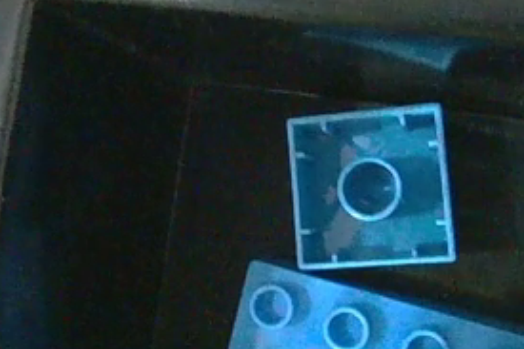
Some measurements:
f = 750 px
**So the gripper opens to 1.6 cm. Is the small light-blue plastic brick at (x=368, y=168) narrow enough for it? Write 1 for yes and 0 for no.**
0

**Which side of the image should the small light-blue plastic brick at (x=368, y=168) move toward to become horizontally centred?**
left

